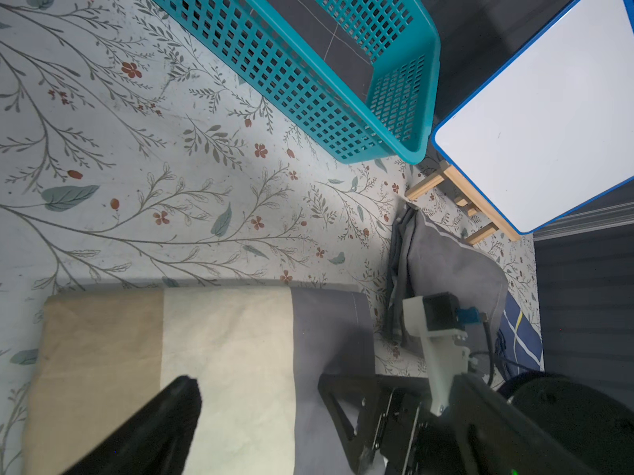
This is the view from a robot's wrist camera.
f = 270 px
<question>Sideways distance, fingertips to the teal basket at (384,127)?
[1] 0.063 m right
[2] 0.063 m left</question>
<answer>[1]</answer>
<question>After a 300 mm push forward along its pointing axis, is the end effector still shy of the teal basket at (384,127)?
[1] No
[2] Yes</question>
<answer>[1]</answer>
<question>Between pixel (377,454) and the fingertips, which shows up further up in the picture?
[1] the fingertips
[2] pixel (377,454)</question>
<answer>[1]</answer>
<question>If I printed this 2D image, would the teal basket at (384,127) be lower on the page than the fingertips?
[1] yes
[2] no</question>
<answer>[2]</answer>
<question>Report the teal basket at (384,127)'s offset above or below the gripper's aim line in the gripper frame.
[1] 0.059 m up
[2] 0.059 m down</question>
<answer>[1]</answer>
